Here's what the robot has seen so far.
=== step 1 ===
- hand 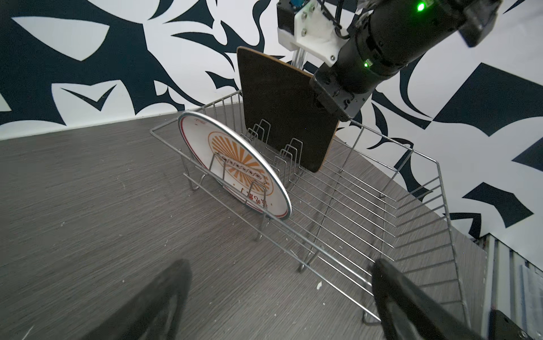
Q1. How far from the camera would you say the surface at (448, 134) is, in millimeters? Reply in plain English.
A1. 469 millimeters.

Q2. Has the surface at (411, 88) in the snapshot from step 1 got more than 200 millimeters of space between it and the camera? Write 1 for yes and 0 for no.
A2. 1

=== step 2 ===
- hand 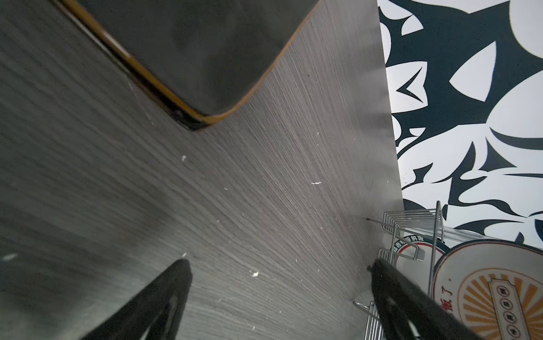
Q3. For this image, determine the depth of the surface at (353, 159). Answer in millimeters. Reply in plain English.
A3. Somewhere near 317 millimeters.

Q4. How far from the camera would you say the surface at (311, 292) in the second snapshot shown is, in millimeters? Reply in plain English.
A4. It's about 245 millimeters away.

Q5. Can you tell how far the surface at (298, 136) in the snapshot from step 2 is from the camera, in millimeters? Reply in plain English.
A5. About 201 millimeters.

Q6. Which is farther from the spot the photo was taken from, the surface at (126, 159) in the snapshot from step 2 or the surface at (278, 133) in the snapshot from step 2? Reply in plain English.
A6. Looks like the surface at (278, 133) in the snapshot from step 2.

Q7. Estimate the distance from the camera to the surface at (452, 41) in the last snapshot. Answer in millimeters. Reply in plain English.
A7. It's about 362 millimeters away.

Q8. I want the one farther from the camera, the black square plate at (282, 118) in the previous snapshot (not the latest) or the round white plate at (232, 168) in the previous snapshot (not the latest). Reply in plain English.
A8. The farther one is the black square plate.

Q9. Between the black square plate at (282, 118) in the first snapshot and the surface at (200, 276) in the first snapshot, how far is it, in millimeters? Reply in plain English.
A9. About 275 millimeters, straight-line.

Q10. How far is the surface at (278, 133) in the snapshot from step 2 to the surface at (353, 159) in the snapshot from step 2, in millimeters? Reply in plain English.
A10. Looks like 187 millimeters.

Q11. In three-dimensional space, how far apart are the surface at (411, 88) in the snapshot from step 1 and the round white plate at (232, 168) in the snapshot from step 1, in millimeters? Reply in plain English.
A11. Best guess: 500 millimeters.

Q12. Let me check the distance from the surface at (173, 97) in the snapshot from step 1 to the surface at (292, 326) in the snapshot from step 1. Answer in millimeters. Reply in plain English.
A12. Just about 544 millimeters.

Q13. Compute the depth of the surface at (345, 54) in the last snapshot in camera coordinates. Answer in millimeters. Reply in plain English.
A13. Close to 267 millimeters.

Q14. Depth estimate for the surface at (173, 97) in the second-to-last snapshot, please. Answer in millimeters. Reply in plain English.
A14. Maybe 514 millimeters.

